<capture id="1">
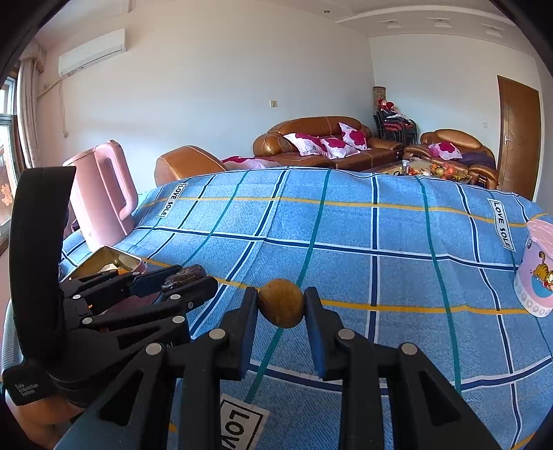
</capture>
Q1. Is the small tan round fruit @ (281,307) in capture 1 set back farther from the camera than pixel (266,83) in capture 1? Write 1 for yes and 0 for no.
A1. 0

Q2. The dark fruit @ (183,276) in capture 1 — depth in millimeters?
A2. The camera is 159 mm from the dark fruit @ (183,276) in capture 1.

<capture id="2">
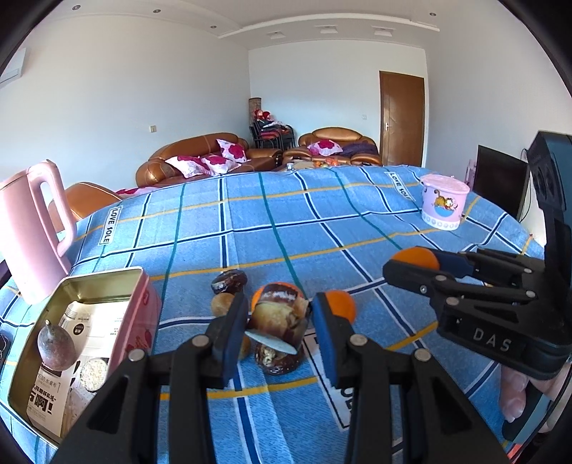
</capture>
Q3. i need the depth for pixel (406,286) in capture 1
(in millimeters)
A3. Looks like 185 mm.

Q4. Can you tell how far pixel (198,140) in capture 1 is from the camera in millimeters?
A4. Approximately 2059 mm.

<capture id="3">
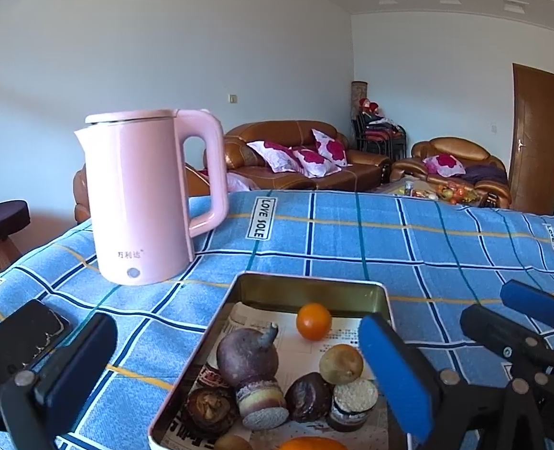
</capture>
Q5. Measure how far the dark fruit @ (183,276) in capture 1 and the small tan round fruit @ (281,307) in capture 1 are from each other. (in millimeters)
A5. My estimate is 96 mm.

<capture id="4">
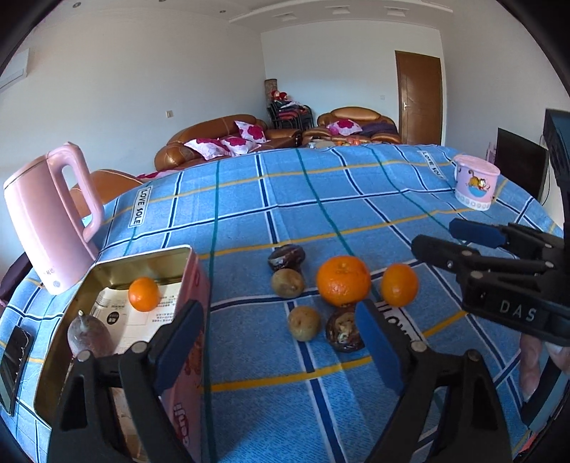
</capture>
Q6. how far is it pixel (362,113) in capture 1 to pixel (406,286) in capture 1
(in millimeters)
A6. About 4099 mm apart.

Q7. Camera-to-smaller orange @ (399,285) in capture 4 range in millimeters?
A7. 155 mm.

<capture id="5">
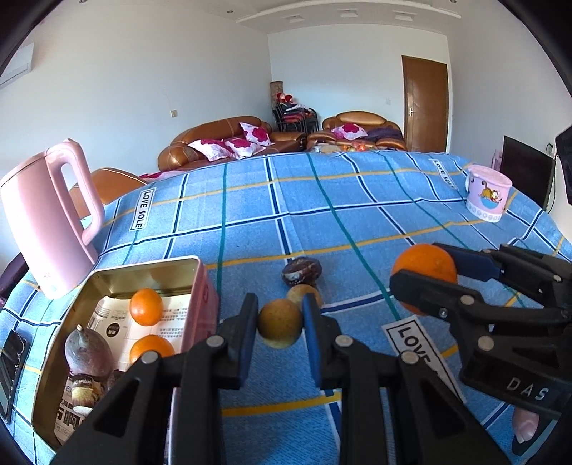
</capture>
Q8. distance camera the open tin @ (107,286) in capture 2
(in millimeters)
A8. Its depth is about 197 mm.

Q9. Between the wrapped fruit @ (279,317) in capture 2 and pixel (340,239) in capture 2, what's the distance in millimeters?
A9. Close to 222 mm.

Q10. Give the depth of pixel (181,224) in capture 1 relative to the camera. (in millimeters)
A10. Estimated at 350 mm.

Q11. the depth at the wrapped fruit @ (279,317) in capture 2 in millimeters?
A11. Estimated at 107 mm.

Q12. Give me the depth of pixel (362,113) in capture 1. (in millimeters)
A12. Estimated at 3219 mm.

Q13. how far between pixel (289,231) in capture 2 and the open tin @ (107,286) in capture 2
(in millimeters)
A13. Somewhere around 264 mm.

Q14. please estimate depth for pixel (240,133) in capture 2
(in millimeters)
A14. Depth: 3721 mm.

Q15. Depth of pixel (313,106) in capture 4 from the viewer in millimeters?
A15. About 3590 mm from the camera.

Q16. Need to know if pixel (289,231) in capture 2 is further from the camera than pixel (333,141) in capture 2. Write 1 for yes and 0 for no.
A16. 0

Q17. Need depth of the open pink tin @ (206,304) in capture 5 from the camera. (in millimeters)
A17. That's 161 mm.

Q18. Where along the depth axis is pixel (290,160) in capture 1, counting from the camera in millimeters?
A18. It's 1959 mm away.

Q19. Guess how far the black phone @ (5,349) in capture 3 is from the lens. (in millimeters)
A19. Maybe 173 mm.

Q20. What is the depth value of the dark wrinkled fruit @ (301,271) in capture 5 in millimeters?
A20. Looks like 186 mm.

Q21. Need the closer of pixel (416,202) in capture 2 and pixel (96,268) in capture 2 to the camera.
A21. Pixel (96,268) in capture 2 is closest.

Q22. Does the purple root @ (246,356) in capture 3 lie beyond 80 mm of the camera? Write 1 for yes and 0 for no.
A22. 1

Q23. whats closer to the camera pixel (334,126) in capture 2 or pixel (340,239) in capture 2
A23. Pixel (340,239) in capture 2, by the look of it.

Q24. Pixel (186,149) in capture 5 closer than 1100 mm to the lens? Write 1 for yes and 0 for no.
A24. 0

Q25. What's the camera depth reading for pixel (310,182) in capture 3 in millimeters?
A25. 2266 mm from the camera.

